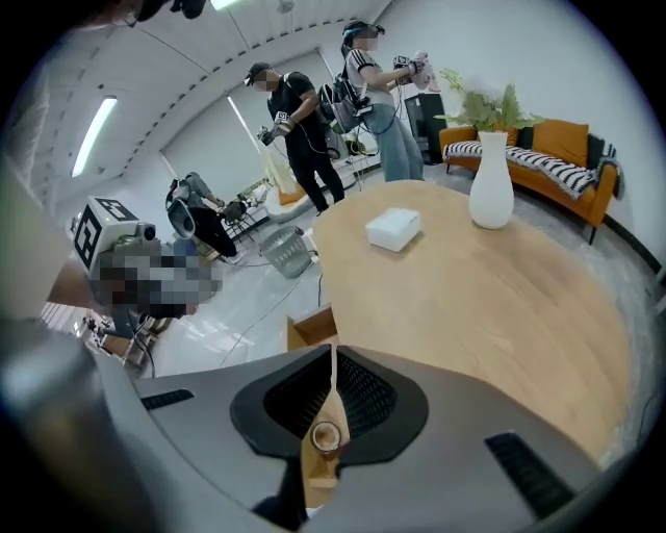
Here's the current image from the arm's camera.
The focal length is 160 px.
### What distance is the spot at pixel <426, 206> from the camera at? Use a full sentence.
The image puts the spot at pixel <426, 206> at a depth of 40.8 cm.

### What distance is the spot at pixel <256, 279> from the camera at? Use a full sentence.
From the viewpoint of this photo, the spot at pixel <256, 279> is 146.3 cm away.

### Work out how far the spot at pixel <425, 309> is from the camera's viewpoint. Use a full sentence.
Relative to the camera, the spot at pixel <425, 309> sits at a depth of 22.1 cm.

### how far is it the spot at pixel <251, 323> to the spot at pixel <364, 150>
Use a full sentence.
The straight-line distance between the spot at pixel <251, 323> and the spot at pixel <364, 150> is 312.9 cm.

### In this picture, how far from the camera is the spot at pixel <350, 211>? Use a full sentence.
The spot at pixel <350, 211> sits 57.7 cm from the camera.

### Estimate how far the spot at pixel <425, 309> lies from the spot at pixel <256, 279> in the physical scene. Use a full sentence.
The distance from the spot at pixel <256, 279> to the spot at pixel <425, 309> is 153.4 cm.

